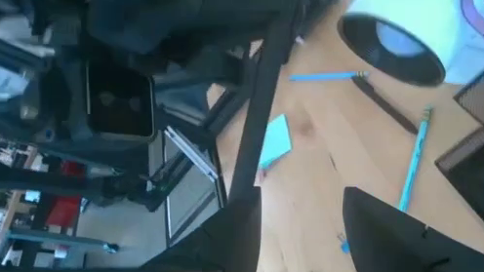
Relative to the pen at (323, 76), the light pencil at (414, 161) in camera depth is closer.
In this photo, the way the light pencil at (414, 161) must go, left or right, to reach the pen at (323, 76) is left.
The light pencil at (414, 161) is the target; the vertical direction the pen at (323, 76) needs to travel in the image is down.
